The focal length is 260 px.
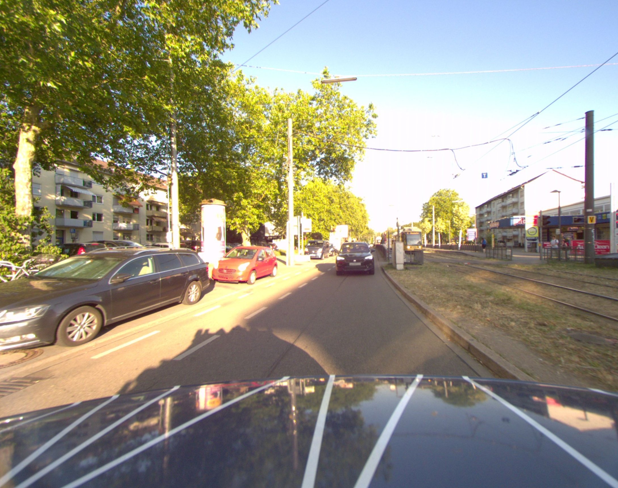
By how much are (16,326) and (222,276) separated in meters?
6.22

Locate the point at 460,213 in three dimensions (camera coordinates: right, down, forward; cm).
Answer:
(2020, -401, 3235)

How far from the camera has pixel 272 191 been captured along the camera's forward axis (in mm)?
22580

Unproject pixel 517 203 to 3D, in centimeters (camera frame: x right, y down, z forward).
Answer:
(5384, -1034, 6153)

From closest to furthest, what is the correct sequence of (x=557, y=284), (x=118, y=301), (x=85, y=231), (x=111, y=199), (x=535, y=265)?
1. (x=118, y=301)
2. (x=557, y=284)
3. (x=535, y=265)
4. (x=85, y=231)
5. (x=111, y=199)

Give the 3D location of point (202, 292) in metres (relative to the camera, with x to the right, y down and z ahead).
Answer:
(-2.95, 1.38, 7.64)

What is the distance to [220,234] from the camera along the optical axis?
1734 centimetres

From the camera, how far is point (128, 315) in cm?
529

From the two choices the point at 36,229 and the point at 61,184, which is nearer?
the point at 36,229

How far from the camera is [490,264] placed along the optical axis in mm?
15659

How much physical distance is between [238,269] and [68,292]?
547cm

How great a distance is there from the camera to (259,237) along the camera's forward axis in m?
63.3

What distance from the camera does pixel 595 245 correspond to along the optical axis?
32.4 m

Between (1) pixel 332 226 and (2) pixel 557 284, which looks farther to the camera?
(1) pixel 332 226

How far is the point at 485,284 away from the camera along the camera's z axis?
8655 mm

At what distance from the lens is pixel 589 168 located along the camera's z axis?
12.6 m

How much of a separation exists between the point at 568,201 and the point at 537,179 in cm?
817

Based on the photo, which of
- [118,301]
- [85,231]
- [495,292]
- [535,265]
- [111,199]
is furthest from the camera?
[111,199]

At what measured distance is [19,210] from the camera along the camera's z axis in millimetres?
9679

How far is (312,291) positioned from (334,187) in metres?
49.8

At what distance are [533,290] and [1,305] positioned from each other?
12.3 m

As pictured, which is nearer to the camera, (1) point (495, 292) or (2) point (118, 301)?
(2) point (118, 301)

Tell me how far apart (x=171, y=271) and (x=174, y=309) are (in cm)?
115
